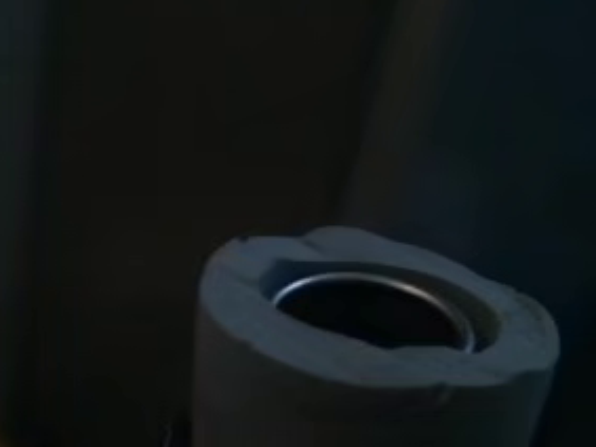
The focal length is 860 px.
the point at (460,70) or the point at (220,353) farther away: the point at (460,70)
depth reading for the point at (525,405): 6 centimetres
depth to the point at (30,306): 104 centimetres
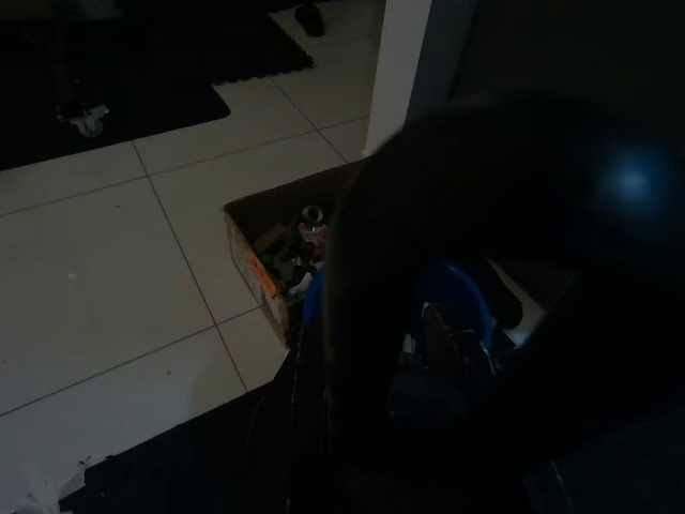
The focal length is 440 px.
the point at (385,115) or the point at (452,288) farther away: the point at (385,115)
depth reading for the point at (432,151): 6 centimetres
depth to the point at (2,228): 103 centimetres
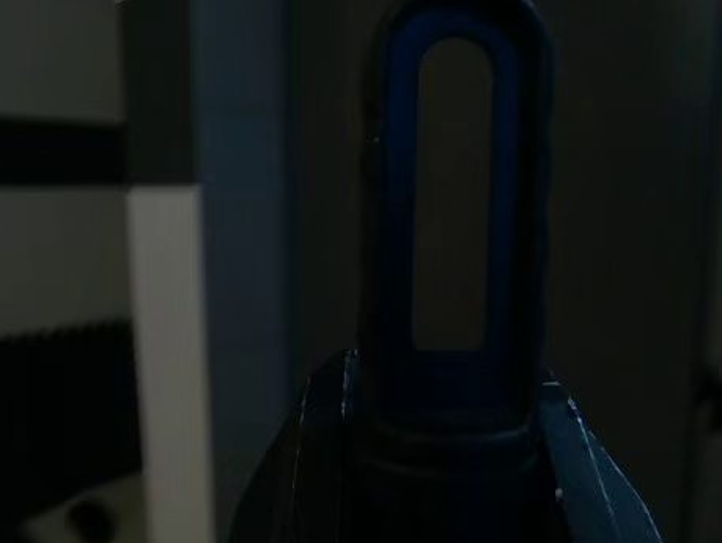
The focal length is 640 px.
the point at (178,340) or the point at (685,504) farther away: the point at (178,340)
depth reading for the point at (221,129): 70 centimetres
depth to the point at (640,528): 7 centimetres
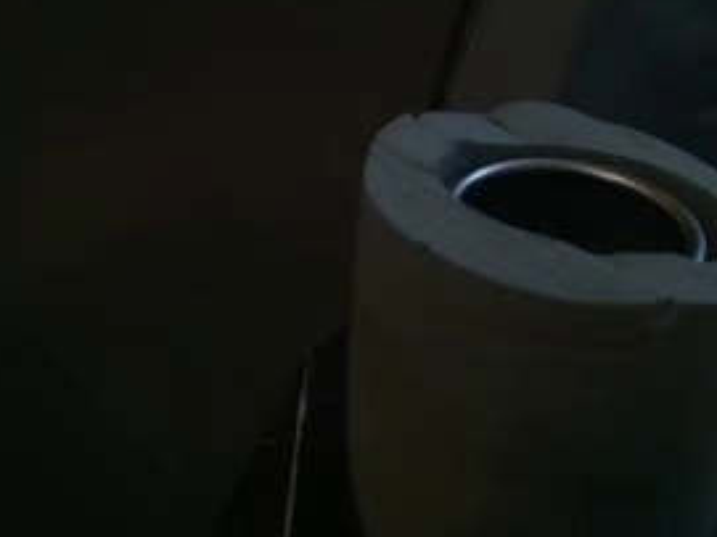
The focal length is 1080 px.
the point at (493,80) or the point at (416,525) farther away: the point at (493,80)
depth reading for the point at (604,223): 8 centimetres
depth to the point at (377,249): 6 centimetres
